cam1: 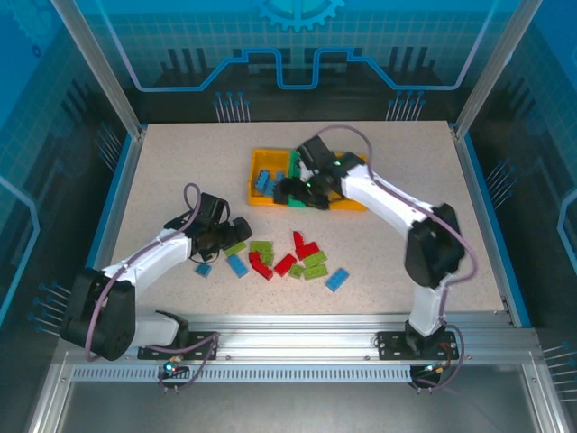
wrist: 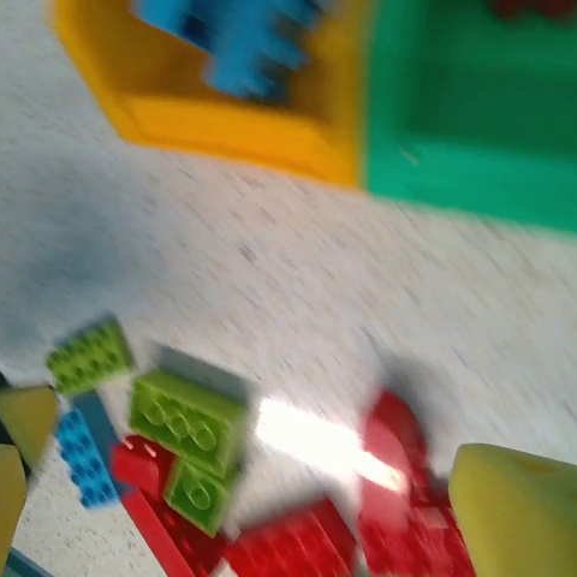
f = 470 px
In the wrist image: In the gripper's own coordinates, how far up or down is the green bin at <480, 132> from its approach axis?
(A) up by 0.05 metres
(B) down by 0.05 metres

A

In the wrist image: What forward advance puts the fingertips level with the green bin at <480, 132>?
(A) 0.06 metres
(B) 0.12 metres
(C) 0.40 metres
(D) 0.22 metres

B

